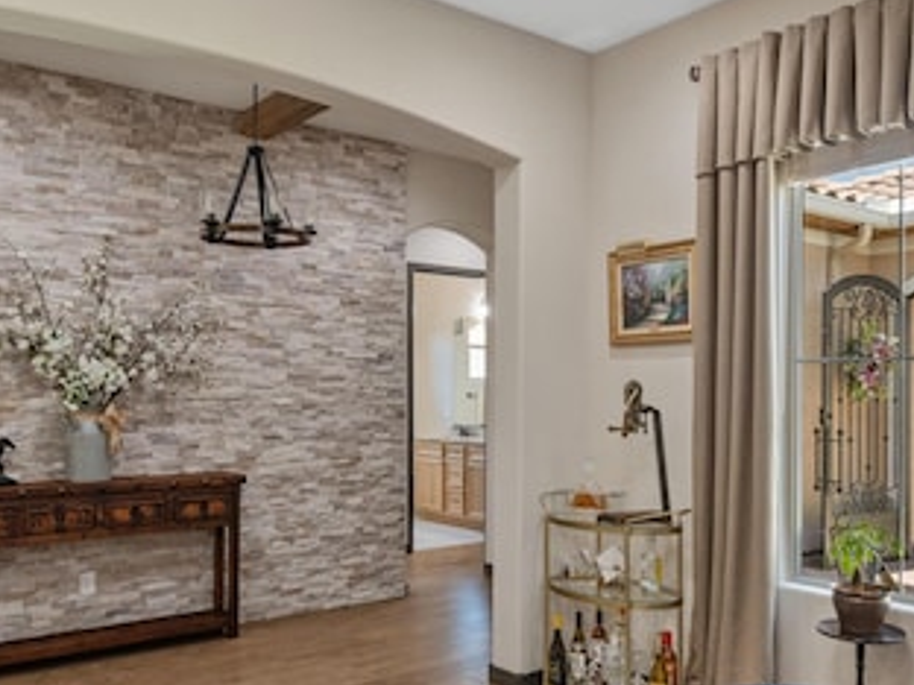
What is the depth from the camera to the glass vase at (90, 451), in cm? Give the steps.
Edge pixels: (90, 415), (90, 482)
Real size across the line of sight: about 35.2 cm
Size in pixels = 482 - 415 = 67 px
Focal length: about 910 px
Depth = focal length * real size / size in pixels = 910 * 35.2 / 67 = 478.1 cm
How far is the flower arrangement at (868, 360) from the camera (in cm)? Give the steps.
Edge pixels: (873, 331), (873, 398)
Real size across the line of sight: about 25.3 cm
Size in pixels = 398 - 331 = 67 px
Depth = focal length * real size / size in pixels = 910 * 25.3 / 67 = 343.6 cm
